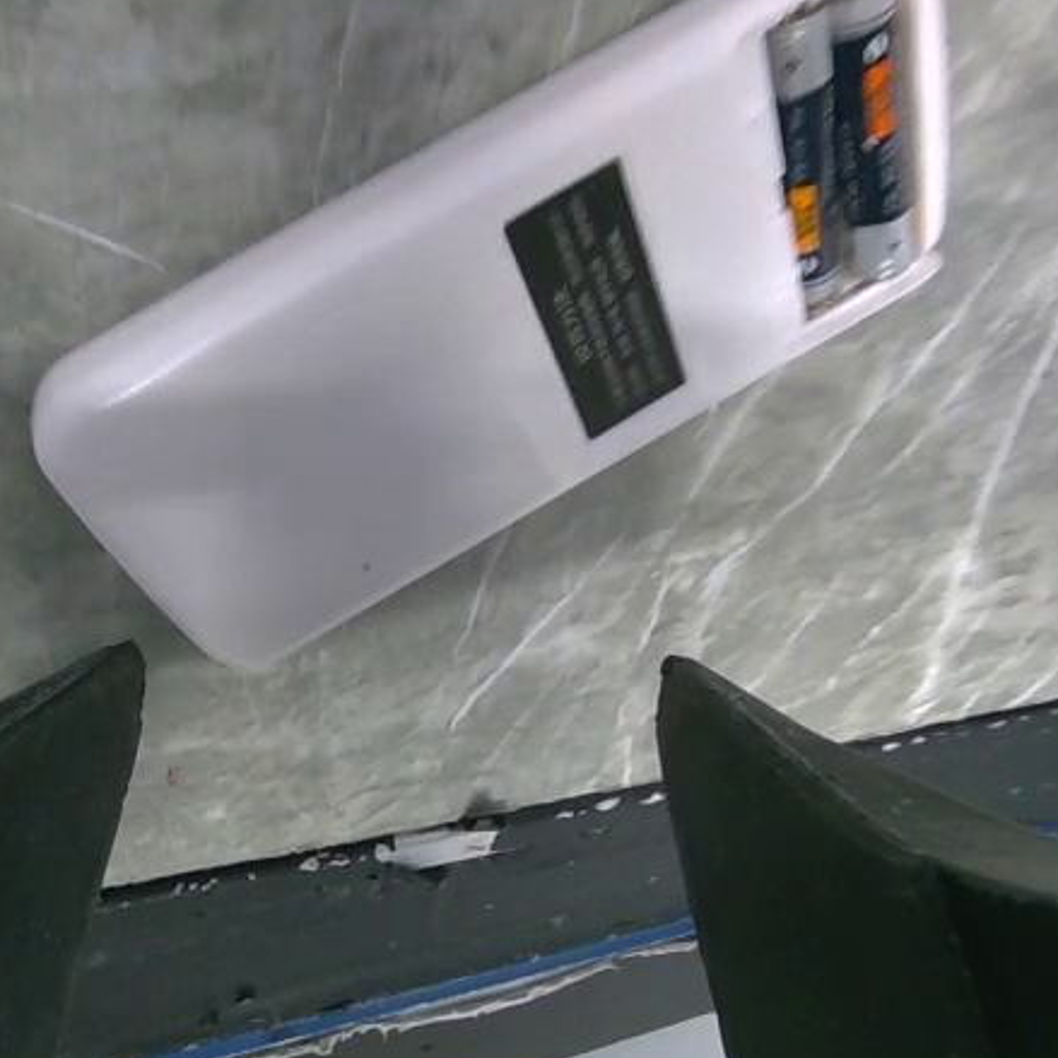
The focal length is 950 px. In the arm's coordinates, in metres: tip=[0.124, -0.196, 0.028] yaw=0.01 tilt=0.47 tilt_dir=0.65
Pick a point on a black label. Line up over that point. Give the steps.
Black label: at (574, 244)
Spot straight below the gripper: (356, 594)
Gap right in the picture ~ 0.026 m
Gap up in the picture ~ 0.064 m
Picture right, in the arm's axes = (cos(yaw), sin(yaw)) = (cos(0.01), sin(0.01)) = (1.000, 0.010)
Picture up, in the arm's axes = (-sin(yaw), cos(yaw)) = (-0.010, 1.000)
Move = gap right * picture right + gap up * picture up = 0.026 * (1.000, 0.010) + 0.064 * (-0.010, 1.000) = (0.025, 0.064) m
Target = tip + move = (0.124, -0.196) + (0.025, 0.064) = (0.149, -0.132) m
Length of the move = sqrt(0.025**2 + 0.064**2) = 0.069 m
Lined up to begin with (within 0.02 m)? 0.069 >= 0.02, so no
